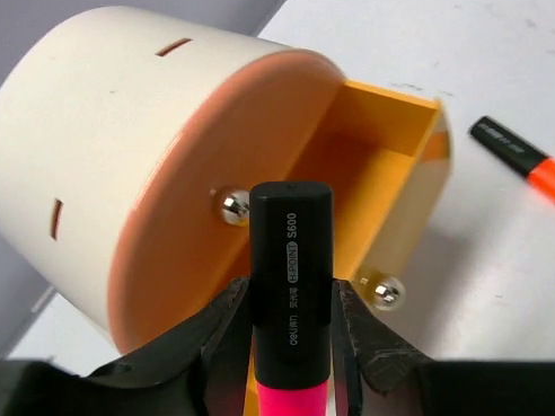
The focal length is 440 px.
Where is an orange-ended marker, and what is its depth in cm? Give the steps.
Location: (544, 173)
Endpoints: (515, 170), (532, 147)
Apparent size = sqrt((532 - 515)^2 + (170 - 147)^2) = 29 px
Physical size ≈ 2.5 cm
Depth = focal length * physical size / apparent size = 440 * 2.5 / 29 = 37.9 cm
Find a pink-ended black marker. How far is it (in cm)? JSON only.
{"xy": [290, 213], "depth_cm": 13.3}
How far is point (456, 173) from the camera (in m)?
0.417
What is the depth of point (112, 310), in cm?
21.9
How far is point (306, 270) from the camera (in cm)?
13.8
